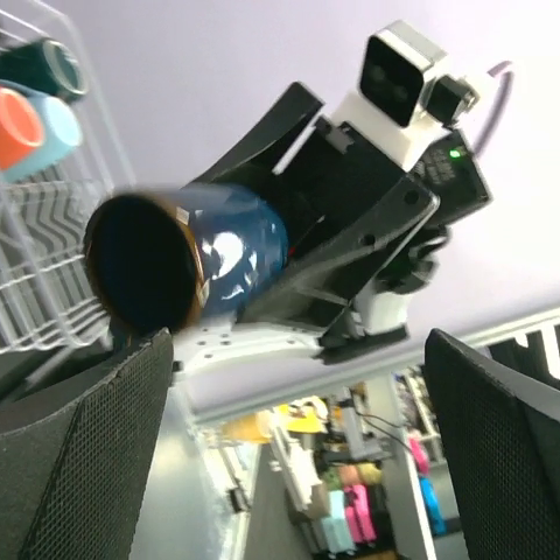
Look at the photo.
How far are the fingers' ends from the orange cup near x=7, y=119, in mm?
Approximately 424 mm
